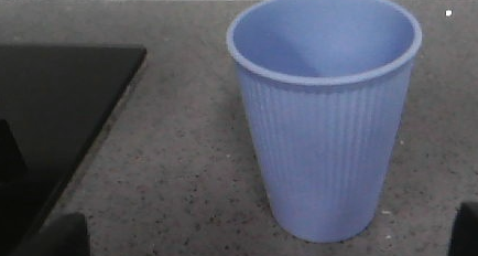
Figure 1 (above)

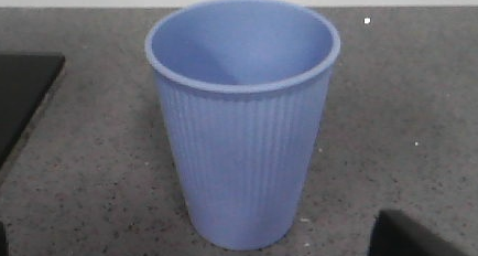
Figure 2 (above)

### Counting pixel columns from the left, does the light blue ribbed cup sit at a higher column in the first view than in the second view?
Yes

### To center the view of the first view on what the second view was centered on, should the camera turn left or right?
Right

